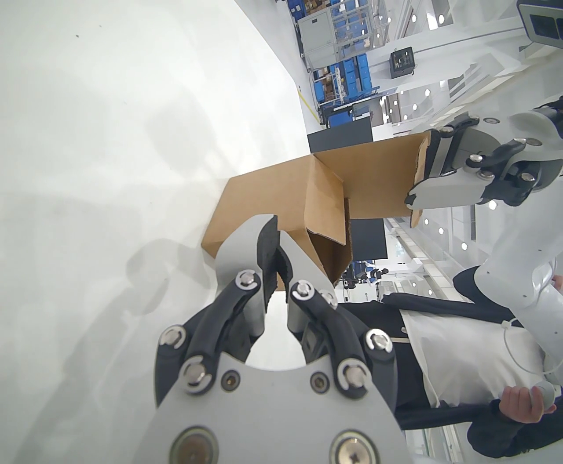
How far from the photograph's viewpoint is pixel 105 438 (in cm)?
7.7

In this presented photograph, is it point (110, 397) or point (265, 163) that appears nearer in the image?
point (110, 397)

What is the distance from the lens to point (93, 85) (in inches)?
3.79

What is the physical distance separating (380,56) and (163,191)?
8.610 m

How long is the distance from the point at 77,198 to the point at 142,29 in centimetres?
12.7

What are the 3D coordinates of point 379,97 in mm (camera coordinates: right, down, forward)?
(3418, -4462, 6601)

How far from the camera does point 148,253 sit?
0.113 meters

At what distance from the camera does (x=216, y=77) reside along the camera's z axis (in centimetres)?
20.3

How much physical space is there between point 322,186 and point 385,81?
8535 millimetres

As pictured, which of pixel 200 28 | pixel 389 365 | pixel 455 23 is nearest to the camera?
pixel 389 365

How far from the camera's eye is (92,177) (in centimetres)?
9.2

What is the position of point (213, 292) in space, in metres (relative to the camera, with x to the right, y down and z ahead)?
(-0.045, 0.043, 0.154)

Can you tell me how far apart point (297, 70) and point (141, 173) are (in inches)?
210.27

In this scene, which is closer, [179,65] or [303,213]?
[303,213]

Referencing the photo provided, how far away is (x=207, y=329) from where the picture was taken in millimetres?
66

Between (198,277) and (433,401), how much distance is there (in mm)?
812

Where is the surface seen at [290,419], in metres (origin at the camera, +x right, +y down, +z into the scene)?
(0.004, 0.047, 0.051)

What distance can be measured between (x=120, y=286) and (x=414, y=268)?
7.383m

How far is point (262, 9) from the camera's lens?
259.2 cm

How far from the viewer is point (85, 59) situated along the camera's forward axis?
9.3 cm

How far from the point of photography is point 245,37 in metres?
0.285

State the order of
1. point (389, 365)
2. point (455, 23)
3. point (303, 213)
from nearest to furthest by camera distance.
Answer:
point (389, 365) → point (303, 213) → point (455, 23)

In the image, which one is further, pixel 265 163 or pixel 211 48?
pixel 265 163
